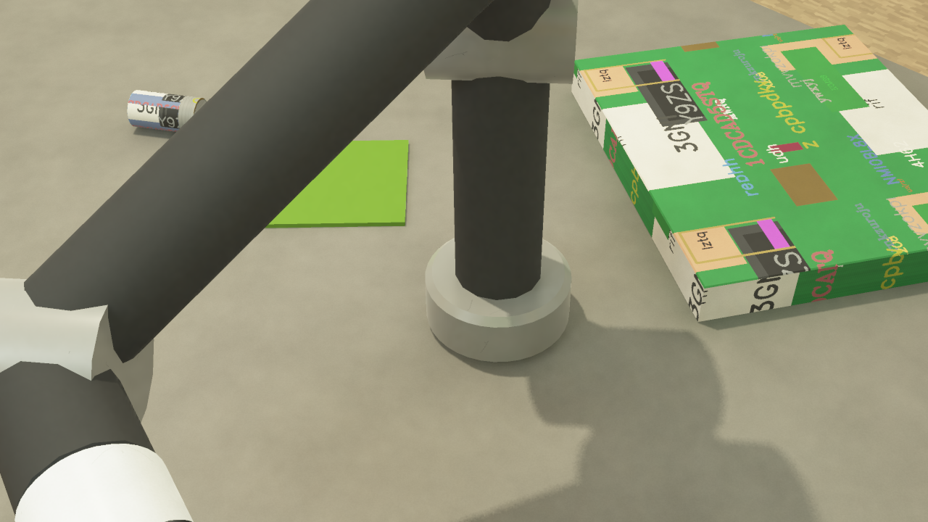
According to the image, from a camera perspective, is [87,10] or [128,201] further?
[87,10]

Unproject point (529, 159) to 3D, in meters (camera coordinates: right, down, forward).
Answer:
(0.032, -0.050, 0.539)

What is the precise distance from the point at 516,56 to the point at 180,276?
0.181m

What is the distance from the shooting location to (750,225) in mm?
651

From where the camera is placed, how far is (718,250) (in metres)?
0.635

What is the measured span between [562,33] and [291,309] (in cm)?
25.4

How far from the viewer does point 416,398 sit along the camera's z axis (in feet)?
1.935

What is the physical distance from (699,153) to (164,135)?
1.217 ft

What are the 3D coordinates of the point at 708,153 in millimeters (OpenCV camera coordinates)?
(158, -69, 705)

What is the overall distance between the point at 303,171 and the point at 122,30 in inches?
21.53

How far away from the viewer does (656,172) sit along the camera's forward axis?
69.1 centimetres

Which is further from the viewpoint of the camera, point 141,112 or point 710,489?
point 141,112

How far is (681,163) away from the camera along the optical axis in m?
0.698

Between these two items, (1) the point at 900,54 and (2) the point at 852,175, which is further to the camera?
(1) the point at 900,54

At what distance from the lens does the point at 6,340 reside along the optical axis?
1.260 ft

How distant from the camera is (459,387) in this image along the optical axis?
0.595 meters

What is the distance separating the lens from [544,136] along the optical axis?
54.1 centimetres
